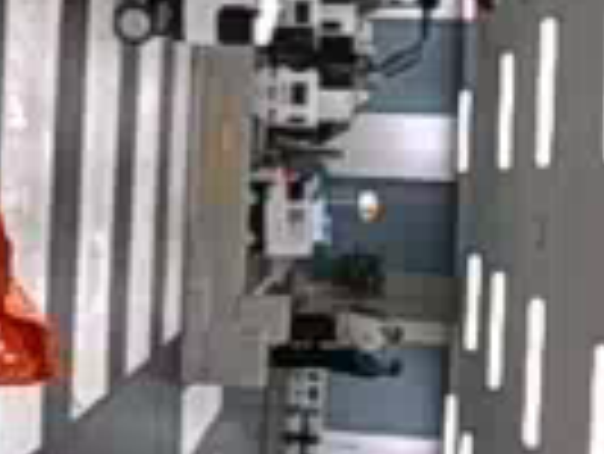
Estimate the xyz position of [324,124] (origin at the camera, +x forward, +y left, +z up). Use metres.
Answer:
(10.322, -0.201, 1.074)

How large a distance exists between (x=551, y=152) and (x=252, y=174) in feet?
8.64

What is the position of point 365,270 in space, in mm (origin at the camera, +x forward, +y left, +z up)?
(15163, -891, -625)

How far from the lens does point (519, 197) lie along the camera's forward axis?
9882mm

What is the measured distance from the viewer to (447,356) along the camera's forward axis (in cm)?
1522.6

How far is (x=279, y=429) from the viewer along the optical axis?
14797 mm

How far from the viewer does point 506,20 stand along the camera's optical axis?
11.19m

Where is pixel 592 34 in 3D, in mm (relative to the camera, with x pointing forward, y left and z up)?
(7038, -1971, 1346)

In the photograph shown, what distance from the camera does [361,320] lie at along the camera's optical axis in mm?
14260

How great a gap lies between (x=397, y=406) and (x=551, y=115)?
25.530ft

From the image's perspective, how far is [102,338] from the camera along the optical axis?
4.49 metres

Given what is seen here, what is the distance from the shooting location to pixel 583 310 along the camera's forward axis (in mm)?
7069

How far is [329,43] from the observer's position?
9.82 metres

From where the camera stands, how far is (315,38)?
9434 mm
